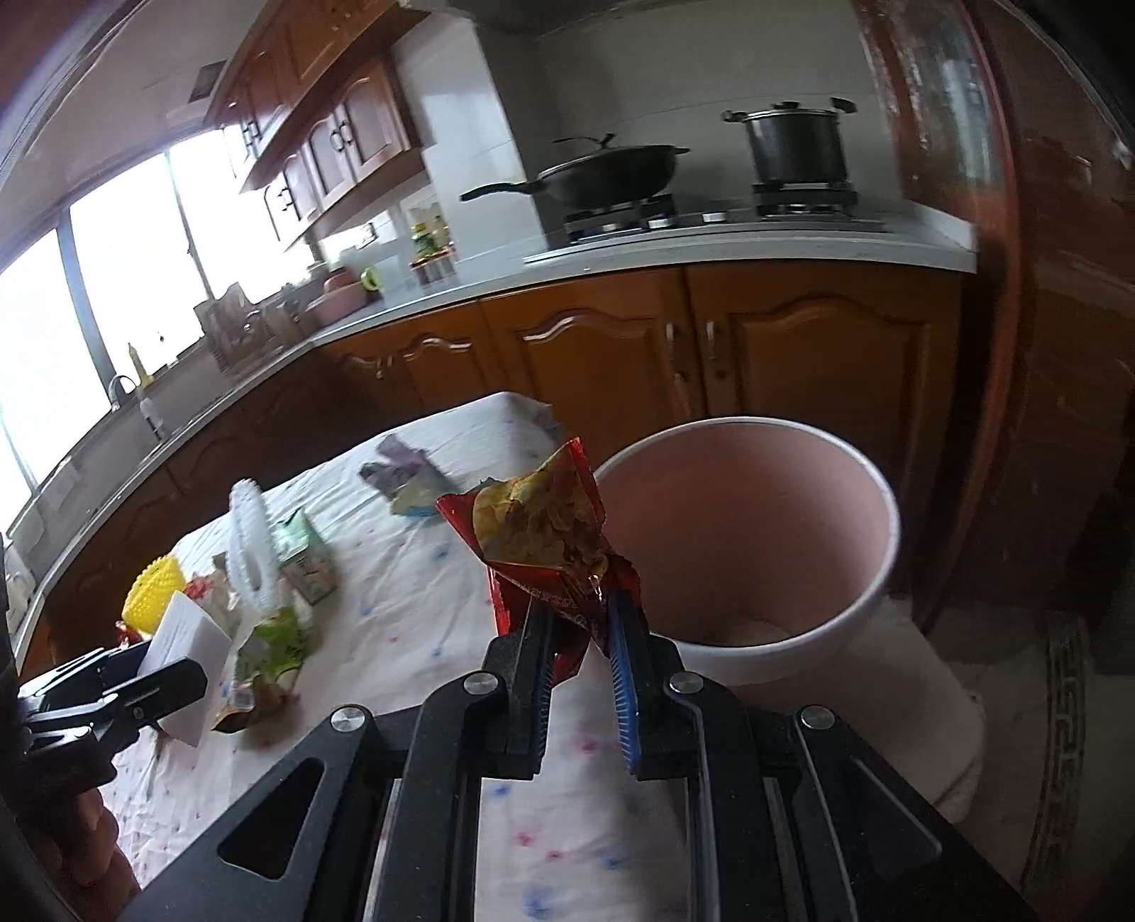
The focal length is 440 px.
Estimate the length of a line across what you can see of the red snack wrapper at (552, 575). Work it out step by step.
Actual size ≈ 5.2 cm
Opposite edges: (511, 480), (585, 650)
Apparent size = √((585 − 511)² + (650 − 480)²) = 185 px
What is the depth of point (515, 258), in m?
1.022
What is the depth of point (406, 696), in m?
0.214
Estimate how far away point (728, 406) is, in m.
0.730
